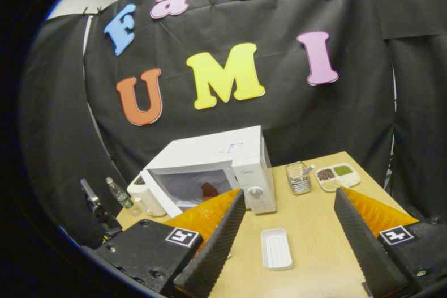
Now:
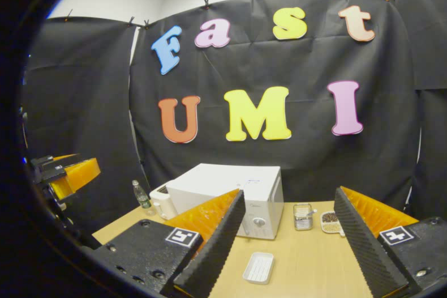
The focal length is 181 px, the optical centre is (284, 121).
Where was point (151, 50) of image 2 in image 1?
[104, 33]
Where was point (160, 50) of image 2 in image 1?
[113, 31]
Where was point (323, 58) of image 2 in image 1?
[289, 13]
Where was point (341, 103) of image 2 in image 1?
[313, 53]
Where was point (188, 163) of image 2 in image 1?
[158, 145]
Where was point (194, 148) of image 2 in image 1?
[162, 126]
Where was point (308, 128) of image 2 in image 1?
[282, 81]
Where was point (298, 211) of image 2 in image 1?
[291, 172]
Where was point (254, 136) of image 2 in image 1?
[225, 98]
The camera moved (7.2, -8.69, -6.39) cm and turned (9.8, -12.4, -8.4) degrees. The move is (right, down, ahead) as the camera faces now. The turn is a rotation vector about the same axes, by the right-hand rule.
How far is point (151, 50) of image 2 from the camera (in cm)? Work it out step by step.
Match in image 1: (104, 33)
Lens distortion: too large to triangulate
Estimated depth ≈ 95.4 cm
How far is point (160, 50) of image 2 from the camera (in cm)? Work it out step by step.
Match in image 1: (113, 31)
Lens distortion: too large to triangulate
Estimated depth ≈ 95.5 cm
